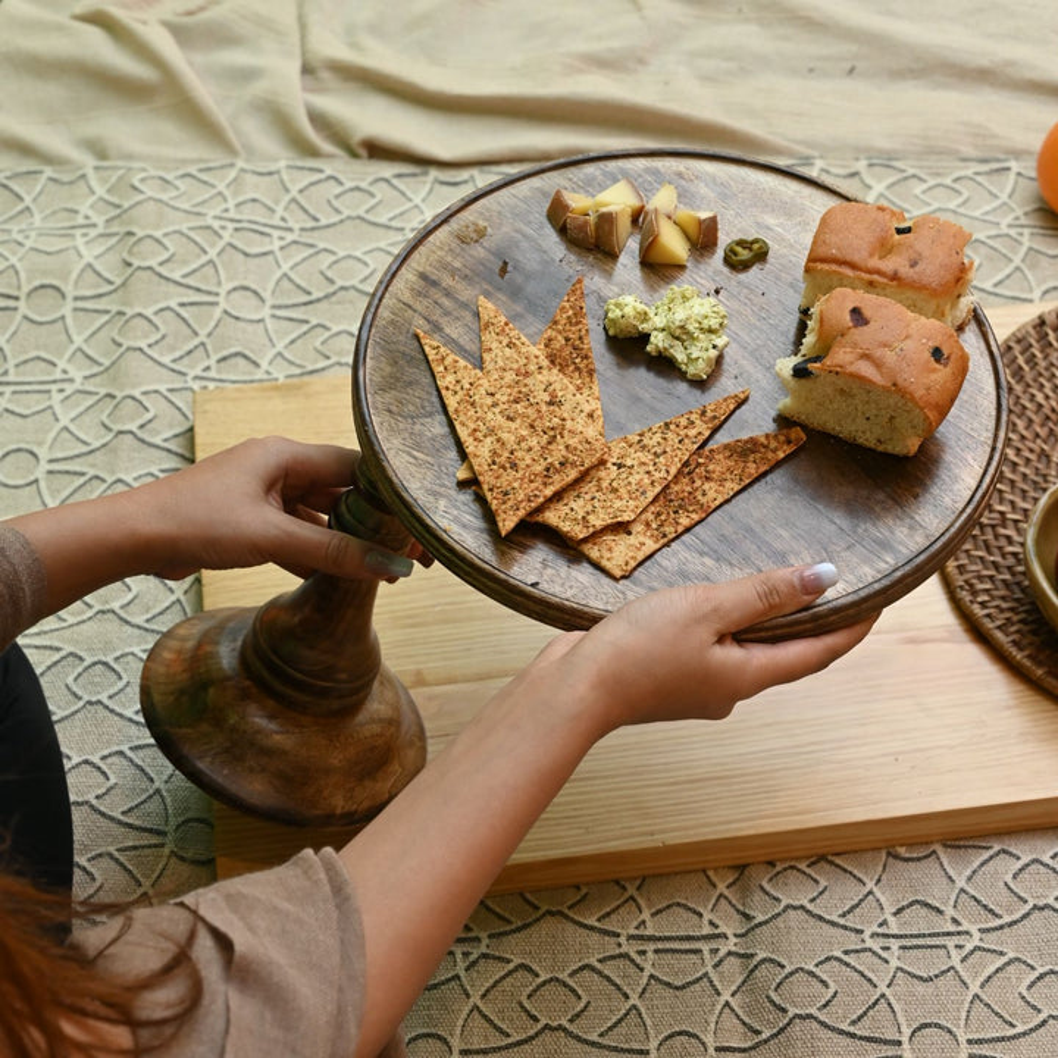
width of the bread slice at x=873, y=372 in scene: 8.1cm
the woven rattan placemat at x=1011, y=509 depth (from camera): 108.5cm
